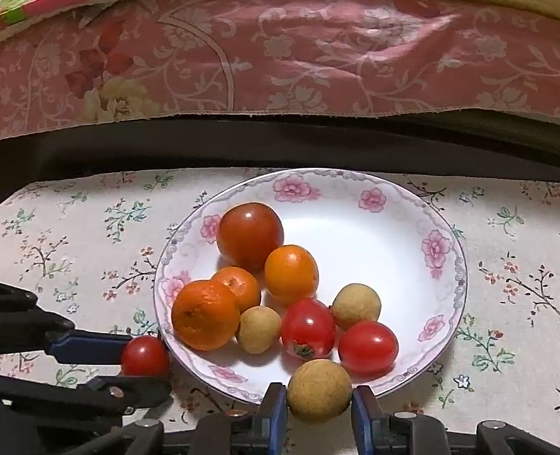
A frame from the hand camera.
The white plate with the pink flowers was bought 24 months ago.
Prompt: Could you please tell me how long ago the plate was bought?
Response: 24 months ago

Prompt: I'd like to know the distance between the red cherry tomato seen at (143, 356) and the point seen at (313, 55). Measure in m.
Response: Around 0.231 meters

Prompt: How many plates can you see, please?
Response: One plate

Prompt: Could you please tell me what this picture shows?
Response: Two black grippers each hold a small round fruit by a white floral-rimmed plate of assorted small fruits on a flower-print cloth.

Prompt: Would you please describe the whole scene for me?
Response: A white plate with pink flowers around its rim sits on a cream cloth printed with small flowers and leaves, holding red, orange and tan round fruits. In front of it, one black gripper holds a tan round fruit and another at the left holds a red one. Behind the cloth are a dark strip and a pink floral fabric.

